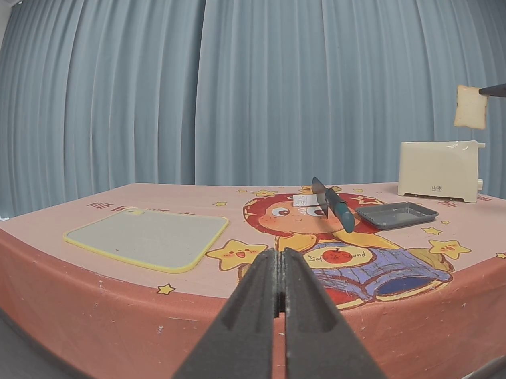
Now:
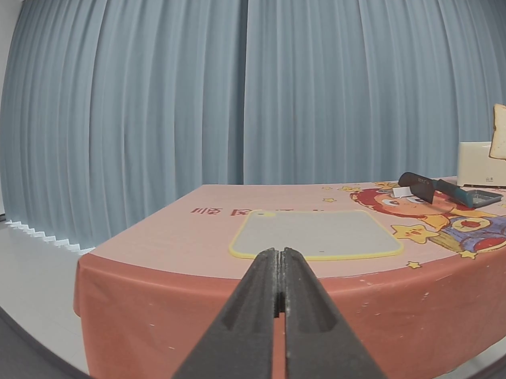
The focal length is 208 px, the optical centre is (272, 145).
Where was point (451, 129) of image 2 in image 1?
[425, 128]
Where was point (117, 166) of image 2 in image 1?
[86, 164]
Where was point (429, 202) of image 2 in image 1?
[325, 216]
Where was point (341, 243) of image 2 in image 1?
[146, 247]
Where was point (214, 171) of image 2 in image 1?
[170, 171]
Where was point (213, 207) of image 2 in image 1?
[108, 202]
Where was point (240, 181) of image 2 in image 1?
[193, 180]
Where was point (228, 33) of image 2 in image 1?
[186, 34]
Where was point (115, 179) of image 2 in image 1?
[85, 176]
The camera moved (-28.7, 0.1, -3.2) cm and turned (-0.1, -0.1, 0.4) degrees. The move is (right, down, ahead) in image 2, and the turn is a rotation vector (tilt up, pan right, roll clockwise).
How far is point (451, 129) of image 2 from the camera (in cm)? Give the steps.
Match in image 1: (425, 128)
Lens distortion: too large to triangulate
Depth ≈ 126.4 cm
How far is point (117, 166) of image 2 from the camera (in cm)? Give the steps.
Match in image 1: (86, 164)
Lens distortion: too large to triangulate
Depth ≈ 128.2 cm
